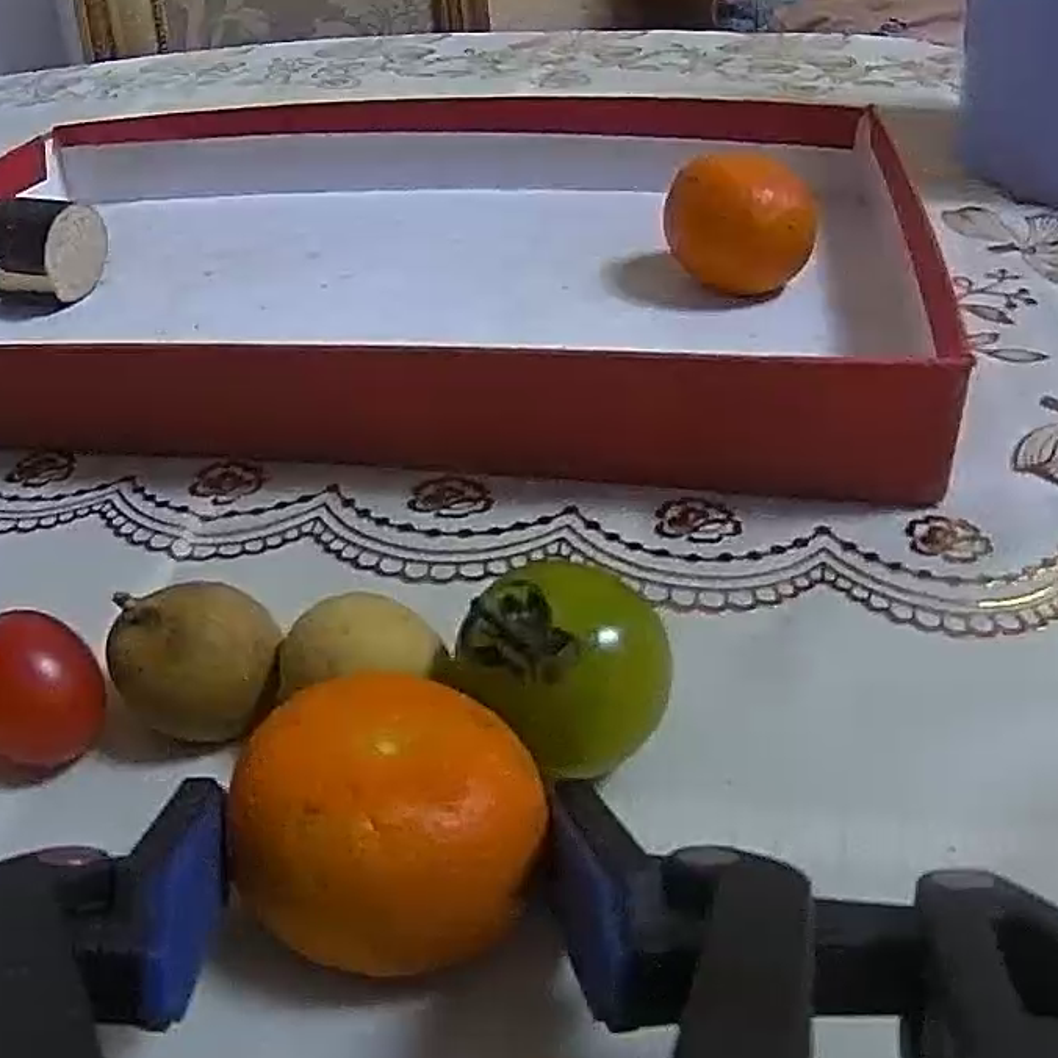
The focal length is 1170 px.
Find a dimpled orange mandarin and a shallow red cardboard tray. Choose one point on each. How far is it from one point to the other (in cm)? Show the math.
Dimpled orange mandarin: at (388, 824), depth ≈ 12.5 cm
Shallow red cardboard tray: at (354, 429), depth ≈ 25.8 cm
Difference across the image ≈ 5.4 cm
Depth difference = 25.8 − 12.5 = 13.3 cm
Distance = √(difference across the image² + depth difference²) = √(5.4² + 13.3²) = 14.4 cm
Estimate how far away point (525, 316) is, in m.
0.321
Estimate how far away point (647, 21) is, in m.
1.253
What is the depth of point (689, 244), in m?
0.310
